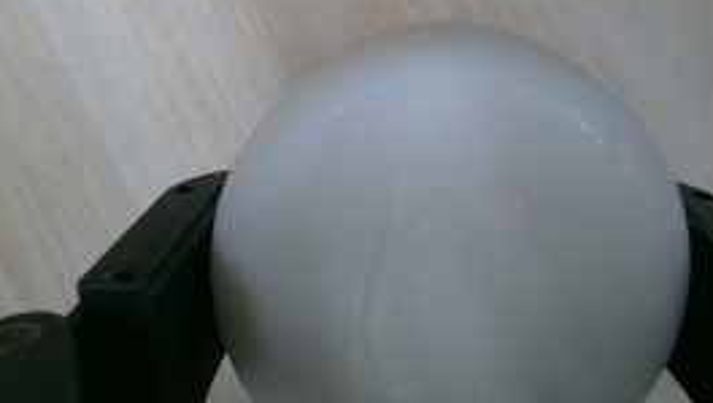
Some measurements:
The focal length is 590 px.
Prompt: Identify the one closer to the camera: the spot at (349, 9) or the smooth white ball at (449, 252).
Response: the smooth white ball at (449, 252)

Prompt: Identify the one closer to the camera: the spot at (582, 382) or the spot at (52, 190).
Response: the spot at (582, 382)

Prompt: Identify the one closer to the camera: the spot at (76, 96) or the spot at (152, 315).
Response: the spot at (152, 315)

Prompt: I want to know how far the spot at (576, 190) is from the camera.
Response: about 6.8 cm

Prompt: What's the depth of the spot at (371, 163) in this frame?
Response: about 6.8 cm

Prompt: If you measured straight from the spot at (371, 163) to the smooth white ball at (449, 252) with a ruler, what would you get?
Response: about 1.4 cm

